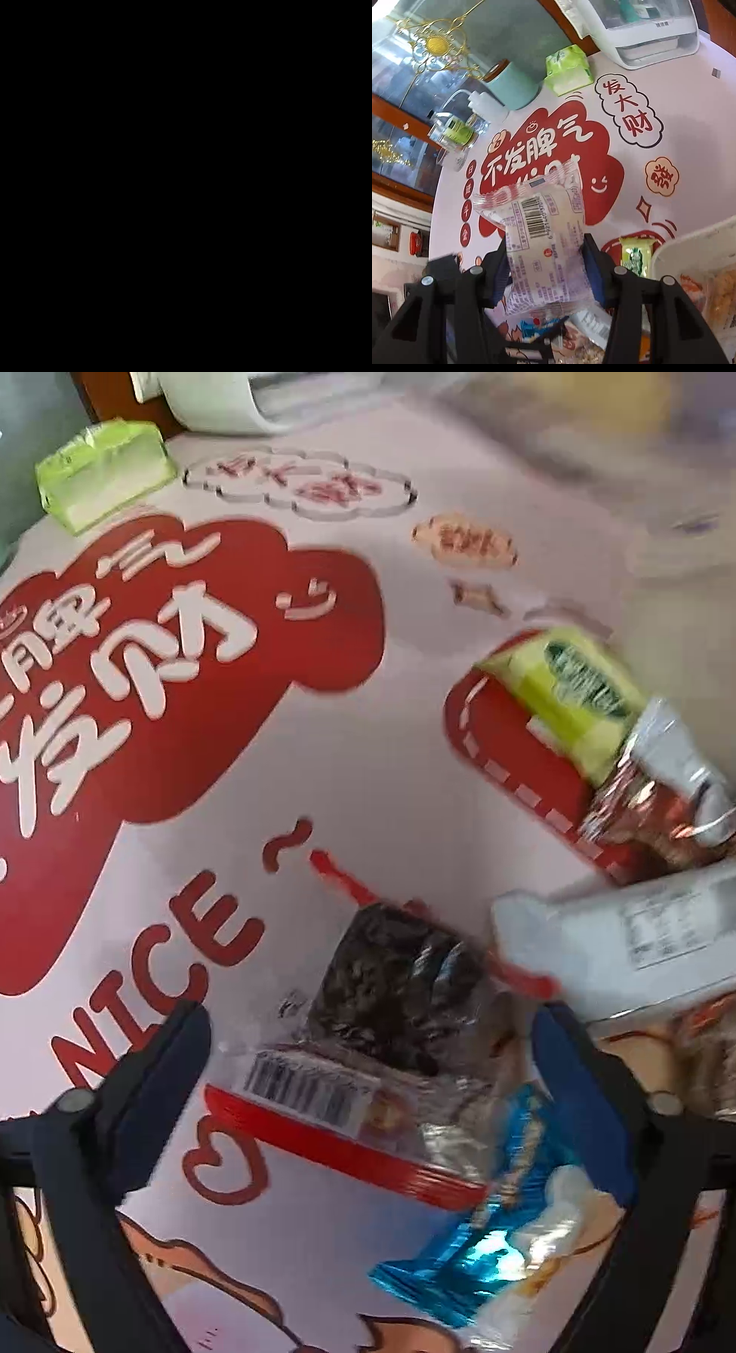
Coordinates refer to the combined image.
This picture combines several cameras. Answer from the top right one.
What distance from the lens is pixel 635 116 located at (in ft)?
0.82

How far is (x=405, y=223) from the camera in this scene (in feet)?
3.41

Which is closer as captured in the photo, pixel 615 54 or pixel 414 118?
pixel 615 54

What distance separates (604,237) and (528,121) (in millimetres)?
320

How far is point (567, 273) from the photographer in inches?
4.04

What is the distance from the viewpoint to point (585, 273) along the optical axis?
0.10 metres

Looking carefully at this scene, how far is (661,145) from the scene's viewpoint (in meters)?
0.21

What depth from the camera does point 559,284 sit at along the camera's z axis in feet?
0.33

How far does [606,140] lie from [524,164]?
172 mm

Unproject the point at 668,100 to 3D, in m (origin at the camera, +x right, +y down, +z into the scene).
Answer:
(0.200, -0.144, 0.223)

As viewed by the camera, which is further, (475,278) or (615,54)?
(615,54)

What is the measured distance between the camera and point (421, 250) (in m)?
1.02

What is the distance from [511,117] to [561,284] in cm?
45.8

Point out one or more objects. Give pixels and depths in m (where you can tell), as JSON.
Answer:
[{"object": "squeeze bottle", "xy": [482, 103], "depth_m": 0.424}, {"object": "barcode", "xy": [544, 232], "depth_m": 0.110}, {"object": "green tissue pack", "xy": [567, 70], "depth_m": 0.311}, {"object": "teal canister", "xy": [513, 84], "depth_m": 0.380}, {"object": "water bottle", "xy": [454, 132]}, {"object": "white appliance", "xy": [645, 34]}]

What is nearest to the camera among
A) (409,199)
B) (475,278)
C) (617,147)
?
(475,278)

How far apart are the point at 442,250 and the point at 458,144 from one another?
0.36m

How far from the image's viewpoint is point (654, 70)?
25.8 centimetres

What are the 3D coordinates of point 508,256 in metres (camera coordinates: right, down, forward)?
(-0.030, 0.049, 0.103)
